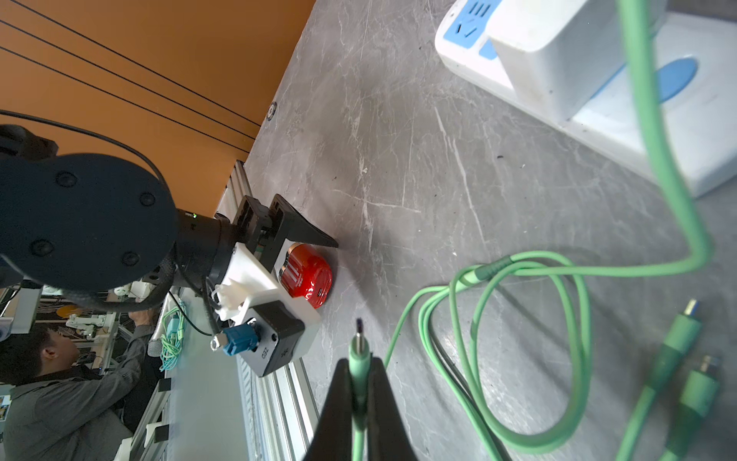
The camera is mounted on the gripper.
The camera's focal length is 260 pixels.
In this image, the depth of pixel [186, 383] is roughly 575 mm.
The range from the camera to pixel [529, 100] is 136 mm.
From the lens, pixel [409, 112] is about 253 mm away.
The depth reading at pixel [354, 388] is 80 mm.
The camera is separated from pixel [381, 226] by 248 mm.
